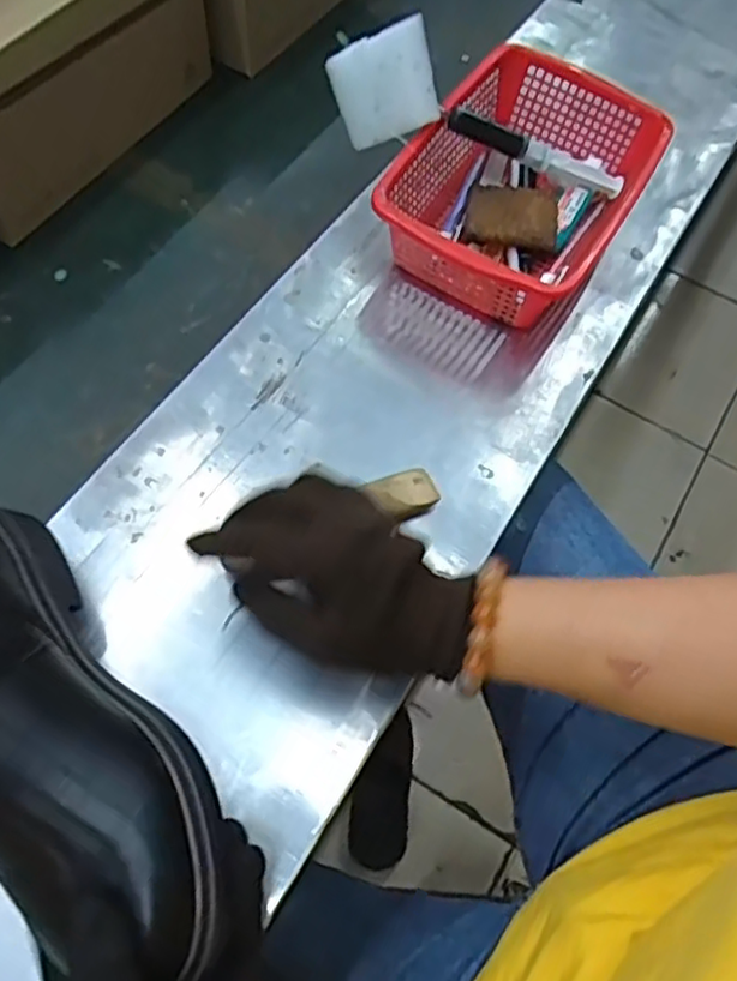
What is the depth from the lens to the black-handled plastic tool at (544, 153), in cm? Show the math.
Opposite edges: (445, 121), (621, 190)
Physical size across the view ≈ 13.9 cm
Apparent size = √((621 − 445)² + (190 − 121)²) = 189 px
Focal length ≈ 770 px
Distance = focal length × physical size ÷ apparent size = 770 × 13.9 ÷ 189 = 56.6 cm
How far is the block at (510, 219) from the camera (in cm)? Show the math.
Opposite edges: (463, 220), (558, 220)
Physical size across the view ≈ 6.9 cm
Apparent size = 558 − 463 = 95 px
Distance = focal length × physical size ÷ apparent size = 770 × 6.9 ÷ 95 = 55.9 cm
